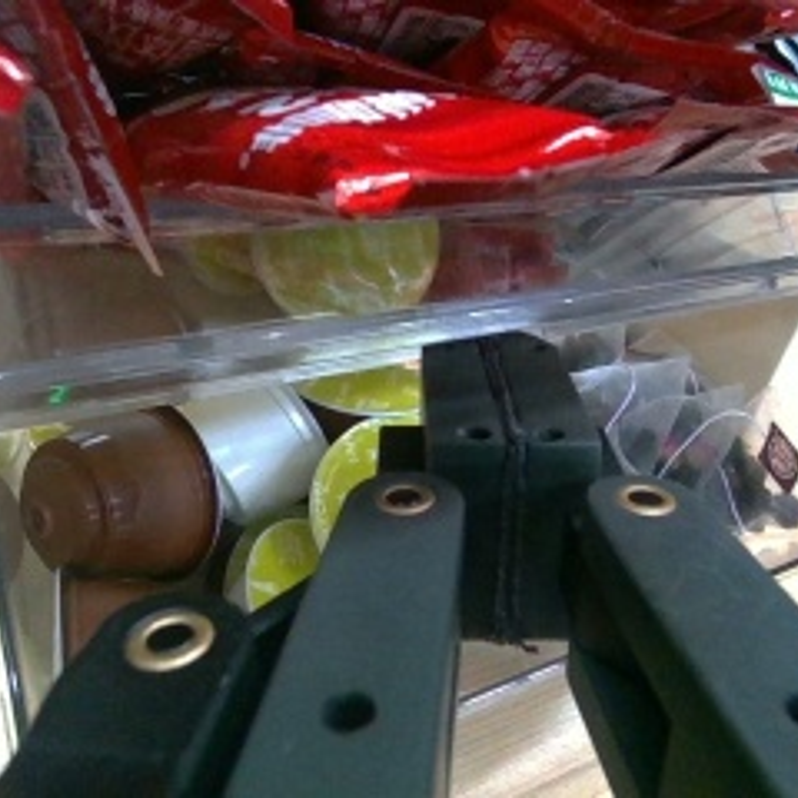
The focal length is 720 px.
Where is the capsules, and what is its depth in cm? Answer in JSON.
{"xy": [128, 490], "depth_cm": 17.6}
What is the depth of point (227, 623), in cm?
6.1
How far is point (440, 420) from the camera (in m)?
0.091
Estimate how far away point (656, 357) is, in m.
0.250
